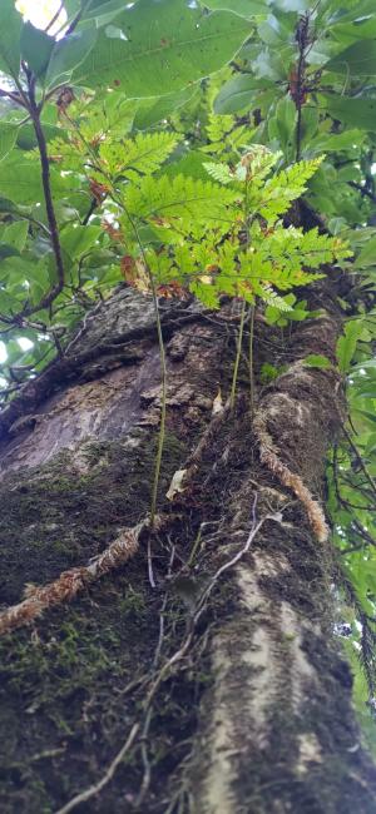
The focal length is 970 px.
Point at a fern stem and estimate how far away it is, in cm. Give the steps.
Pixel: (163, 372)
Opposite edges: (120, 202), (153, 525)
Span in pixels = sqrt((153 - 120)**2 + (525 - 202)**2) = 325 px
Real span ~ 21.3 cm
Distance from the camera = focal length * real span / span in pixels = 970 * 21.3 / 325 = 63.6 cm
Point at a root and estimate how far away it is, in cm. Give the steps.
Pixel: (290, 479)
Opposite edges: (253, 422), (327, 537)
Span in pixels = sqrt((327 - 253)**2 + (537 - 422)**2) = 137 px
Real span ~ 9.3 cm
Distance from the camera = focal length * real span / span in pixels = 970 * 9.3 / 137 = 65.8 cm
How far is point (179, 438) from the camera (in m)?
0.716
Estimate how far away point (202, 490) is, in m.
0.660
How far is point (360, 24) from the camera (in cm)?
87.2
